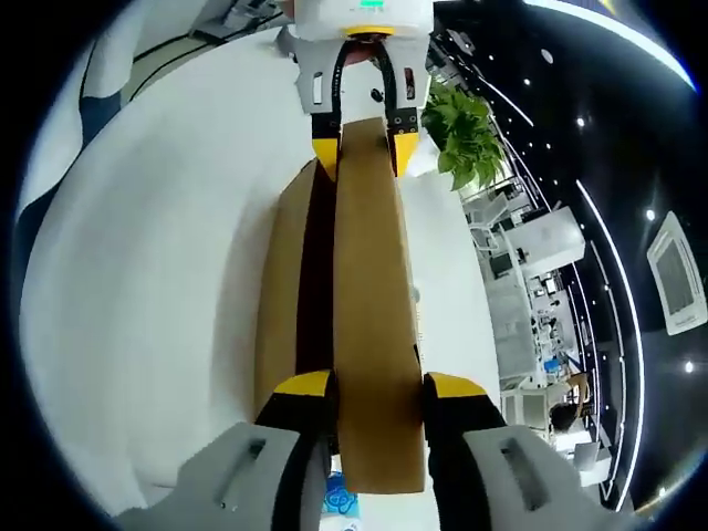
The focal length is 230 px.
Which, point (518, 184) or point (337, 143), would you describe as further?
point (518, 184)

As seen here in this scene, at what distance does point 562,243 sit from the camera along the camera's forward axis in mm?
3781

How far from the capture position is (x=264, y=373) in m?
0.18

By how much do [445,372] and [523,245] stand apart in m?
5.32

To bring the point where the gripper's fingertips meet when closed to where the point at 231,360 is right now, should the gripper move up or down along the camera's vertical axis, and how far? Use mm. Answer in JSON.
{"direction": "down", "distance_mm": 30}

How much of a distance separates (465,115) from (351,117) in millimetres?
318

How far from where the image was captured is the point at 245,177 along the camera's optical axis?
0.850 ft

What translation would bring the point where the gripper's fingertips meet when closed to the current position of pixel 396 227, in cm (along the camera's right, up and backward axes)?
(0.5, 8.1, -0.7)

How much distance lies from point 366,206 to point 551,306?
6.12 m

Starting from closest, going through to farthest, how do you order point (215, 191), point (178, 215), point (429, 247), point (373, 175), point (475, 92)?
point (373, 175) → point (178, 215) → point (215, 191) → point (429, 247) → point (475, 92)

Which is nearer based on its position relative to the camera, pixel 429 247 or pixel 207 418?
pixel 207 418

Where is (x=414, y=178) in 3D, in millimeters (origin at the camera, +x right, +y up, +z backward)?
(151, 304, -713)

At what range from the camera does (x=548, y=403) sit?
4.415 feet

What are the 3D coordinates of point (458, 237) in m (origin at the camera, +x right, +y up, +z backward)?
(0.353, 0.134, -0.861)

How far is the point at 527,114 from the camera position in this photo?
332.3cm

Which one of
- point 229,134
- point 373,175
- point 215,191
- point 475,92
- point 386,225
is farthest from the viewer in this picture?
point 475,92

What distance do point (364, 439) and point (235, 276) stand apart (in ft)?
0.66

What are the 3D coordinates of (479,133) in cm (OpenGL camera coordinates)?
(31.4, 39.0, -52.1)

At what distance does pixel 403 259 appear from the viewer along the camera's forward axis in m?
0.13

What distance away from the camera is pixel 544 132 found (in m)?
3.15

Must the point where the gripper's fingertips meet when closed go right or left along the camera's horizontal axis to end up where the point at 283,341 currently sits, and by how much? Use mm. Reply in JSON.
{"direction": "left", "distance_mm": 78}

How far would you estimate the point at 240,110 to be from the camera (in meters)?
0.28

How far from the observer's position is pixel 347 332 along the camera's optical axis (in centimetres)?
11.4

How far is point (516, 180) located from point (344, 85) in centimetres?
591.9

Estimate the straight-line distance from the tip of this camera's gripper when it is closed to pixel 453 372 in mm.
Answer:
445

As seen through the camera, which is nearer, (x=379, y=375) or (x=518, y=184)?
(x=379, y=375)

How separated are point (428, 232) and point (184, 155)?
1.947 ft
